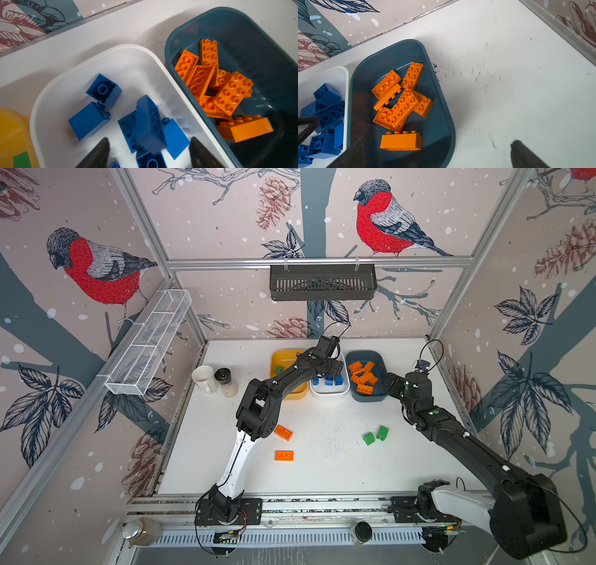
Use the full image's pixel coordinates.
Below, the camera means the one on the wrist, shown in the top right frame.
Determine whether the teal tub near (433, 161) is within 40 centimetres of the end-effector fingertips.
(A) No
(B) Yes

(B)

